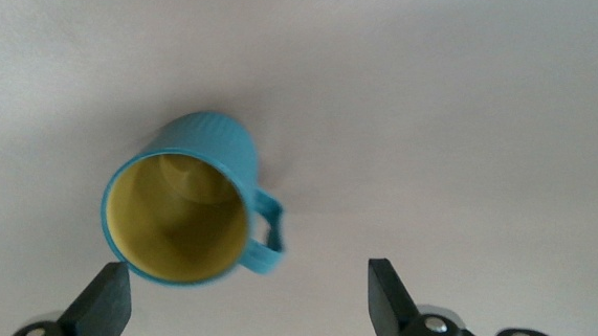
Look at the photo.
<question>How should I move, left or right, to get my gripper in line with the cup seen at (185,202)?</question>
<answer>That's left.</answer>
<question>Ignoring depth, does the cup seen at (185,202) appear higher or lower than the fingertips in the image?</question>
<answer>In the image, the cup seen at (185,202) appears higher than the fingertips.</answer>
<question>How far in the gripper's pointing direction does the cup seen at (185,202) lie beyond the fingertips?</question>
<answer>Around 13.8 cm forward.</answer>
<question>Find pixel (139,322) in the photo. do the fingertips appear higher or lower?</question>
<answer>In the photo, the fingertips appear higher than pixel (139,322).</answer>
